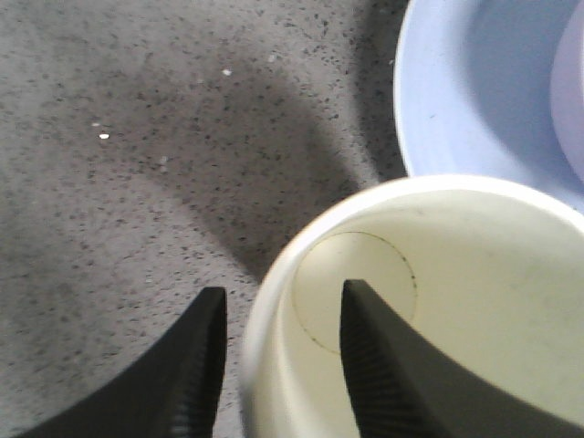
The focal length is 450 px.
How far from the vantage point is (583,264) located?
108mm

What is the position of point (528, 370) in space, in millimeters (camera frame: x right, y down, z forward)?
(70, 48, 129)

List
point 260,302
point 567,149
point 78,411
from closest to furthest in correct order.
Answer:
1. point 78,411
2. point 260,302
3. point 567,149

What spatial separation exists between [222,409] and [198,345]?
0.486ft

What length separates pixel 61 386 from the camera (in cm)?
21.6

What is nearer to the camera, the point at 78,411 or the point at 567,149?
the point at 78,411

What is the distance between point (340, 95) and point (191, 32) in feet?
0.261

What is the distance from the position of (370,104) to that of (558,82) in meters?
0.078

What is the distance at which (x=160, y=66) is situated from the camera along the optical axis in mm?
222

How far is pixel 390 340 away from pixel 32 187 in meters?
0.197

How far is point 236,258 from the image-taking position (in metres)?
0.217

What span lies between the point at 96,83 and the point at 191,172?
0.064 metres

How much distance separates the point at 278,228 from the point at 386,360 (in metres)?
0.138

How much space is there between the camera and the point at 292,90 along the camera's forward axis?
0.220 m

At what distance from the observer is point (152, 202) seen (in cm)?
21.9

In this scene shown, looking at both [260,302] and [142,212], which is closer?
[260,302]

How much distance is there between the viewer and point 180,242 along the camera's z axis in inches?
8.59

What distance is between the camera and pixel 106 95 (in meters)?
0.222

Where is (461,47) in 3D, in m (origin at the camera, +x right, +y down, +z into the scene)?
(0.082, -0.069, 0.206)

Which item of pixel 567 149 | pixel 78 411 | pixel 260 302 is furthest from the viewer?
pixel 567 149

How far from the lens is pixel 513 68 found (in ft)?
0.692

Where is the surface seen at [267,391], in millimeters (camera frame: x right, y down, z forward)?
(-3, 47, 110)
